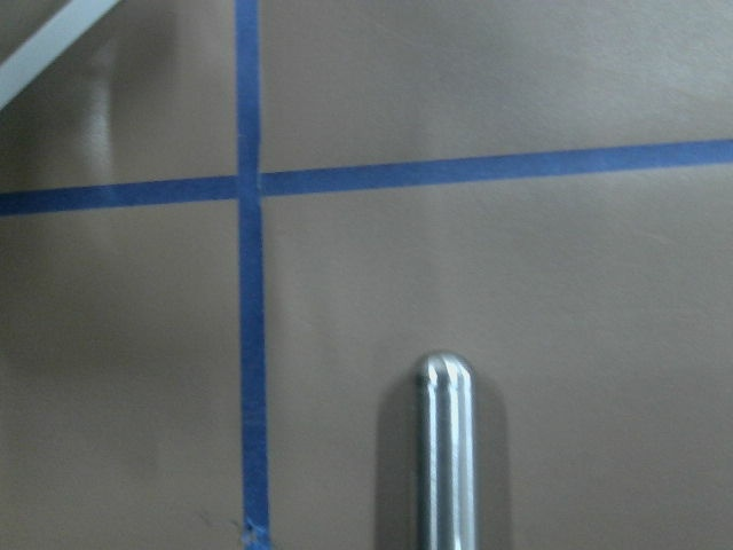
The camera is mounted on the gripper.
> Tell me how far into the scene the spot at pixel (523, 59) sits, measured from the camera.
about 0.216 m
> is the camera less than 0.4 m away from the spot at pixel (141, 88)
Reply YES or NO.
YES
> Can you tell how far the spot at pixel (38, 455) is from the camera?
about 0.212 m
> For this image, determine the depth of the spot at pixel (246, 415).
about 0.209 m
> What distance is the spot at pixel (126, 34) from the camera at?
about 0.225 m
